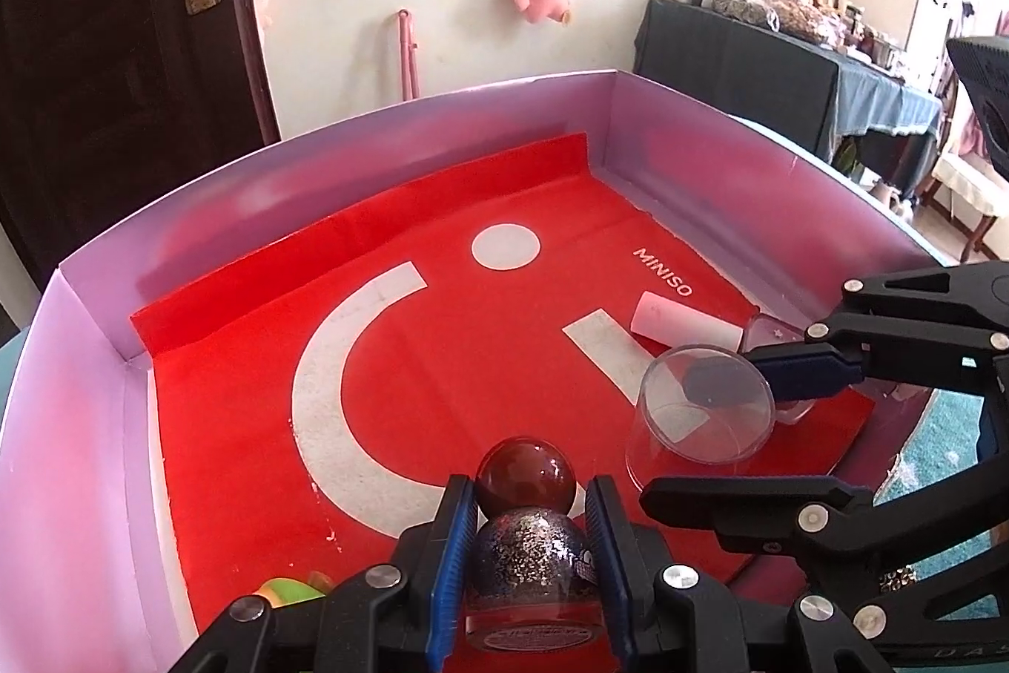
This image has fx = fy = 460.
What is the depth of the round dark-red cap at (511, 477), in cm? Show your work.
Real size ≈ 2.5 cm
Opposite edges: (475, 479), (574, 474)
Size in the image = √((574 − 475)² + (479 − 474)²) = 99 px
Distance = focal length × real size / size in the image = 460 × 2.5 / 99 = 11.6 cm
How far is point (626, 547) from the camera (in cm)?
8.5
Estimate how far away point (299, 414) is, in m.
0.152
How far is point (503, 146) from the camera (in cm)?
21.5
